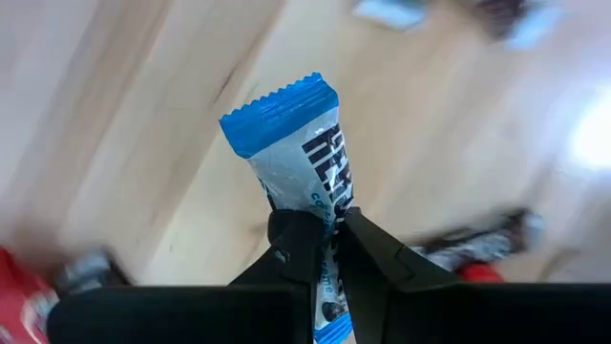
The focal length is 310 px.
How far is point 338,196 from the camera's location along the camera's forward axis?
91 mm

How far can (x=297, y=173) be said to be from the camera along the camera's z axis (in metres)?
0.086

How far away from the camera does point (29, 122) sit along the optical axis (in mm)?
137

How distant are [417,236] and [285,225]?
4.48 inches

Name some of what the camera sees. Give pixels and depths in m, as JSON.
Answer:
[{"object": "blue-and-white bar", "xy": [303, 157], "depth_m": 0.083}]

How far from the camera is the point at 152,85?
144 millimetres

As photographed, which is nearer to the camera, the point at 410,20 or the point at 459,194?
the point at 410,20

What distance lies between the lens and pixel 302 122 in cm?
8.2

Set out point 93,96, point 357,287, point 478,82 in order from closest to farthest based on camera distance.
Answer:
point 357,287 → point 93,96 → point 478,82

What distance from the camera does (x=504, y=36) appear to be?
0.544ft

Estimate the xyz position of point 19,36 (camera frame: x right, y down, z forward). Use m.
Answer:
(-0.121, -0.057, 0.132)

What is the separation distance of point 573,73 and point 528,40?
1.72 inches

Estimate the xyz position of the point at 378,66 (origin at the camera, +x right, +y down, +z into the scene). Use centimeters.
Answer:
(3.9, -5.4, 16.1)

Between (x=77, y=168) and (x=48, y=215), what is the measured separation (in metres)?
0.026

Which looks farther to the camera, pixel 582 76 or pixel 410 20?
pixel 582 76

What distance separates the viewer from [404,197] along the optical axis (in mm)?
175

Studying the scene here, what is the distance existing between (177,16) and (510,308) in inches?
6.25

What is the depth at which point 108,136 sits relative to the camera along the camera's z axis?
0.144 m
